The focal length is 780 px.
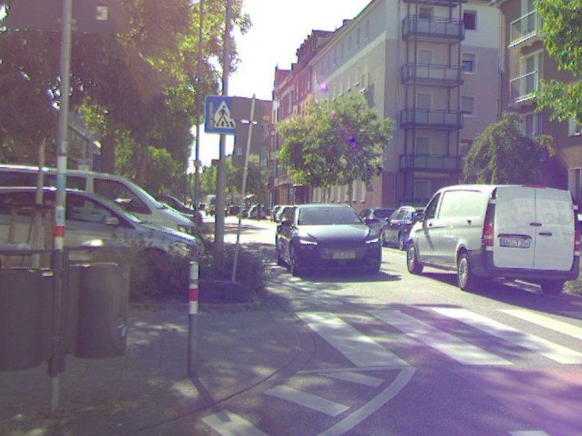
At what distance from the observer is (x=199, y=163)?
24.2m

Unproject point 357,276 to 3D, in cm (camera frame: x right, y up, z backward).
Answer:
(137, -113, -1564)

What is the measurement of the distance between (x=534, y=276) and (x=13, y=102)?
8.08 m

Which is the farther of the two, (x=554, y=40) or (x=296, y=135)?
(x=296, y=135)

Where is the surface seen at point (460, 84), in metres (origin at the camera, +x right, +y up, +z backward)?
(11.51, 8.68, -51.38)

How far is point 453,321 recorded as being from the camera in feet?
32.7

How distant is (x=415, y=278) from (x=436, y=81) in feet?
124

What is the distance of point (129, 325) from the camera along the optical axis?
9310 millimetres

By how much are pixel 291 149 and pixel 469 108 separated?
1340 centimetres

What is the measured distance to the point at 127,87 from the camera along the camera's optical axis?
11414 millimetres

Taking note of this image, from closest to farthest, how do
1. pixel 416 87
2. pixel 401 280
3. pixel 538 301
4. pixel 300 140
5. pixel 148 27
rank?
pixel 538 301 < pixel 401 280 < pixel 148 27 < pixel 300 140 < pixel 416 87

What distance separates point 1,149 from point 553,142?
2826 cm

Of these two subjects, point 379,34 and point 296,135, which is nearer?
point 296,135

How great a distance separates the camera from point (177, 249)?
44.5 feet

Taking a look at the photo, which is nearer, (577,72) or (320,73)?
(577,72)

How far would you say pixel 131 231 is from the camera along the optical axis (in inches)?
529

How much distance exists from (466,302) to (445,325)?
7.84ft

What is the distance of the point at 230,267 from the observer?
39.7ft

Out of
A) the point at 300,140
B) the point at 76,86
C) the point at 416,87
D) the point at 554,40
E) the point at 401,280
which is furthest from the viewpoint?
the point at 416,87

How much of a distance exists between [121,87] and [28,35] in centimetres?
601

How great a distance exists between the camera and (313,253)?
16656 millimetres

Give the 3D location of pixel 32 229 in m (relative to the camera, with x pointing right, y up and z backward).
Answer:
(-3.60, -0.14, -11.58)

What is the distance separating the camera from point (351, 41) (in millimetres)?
59459
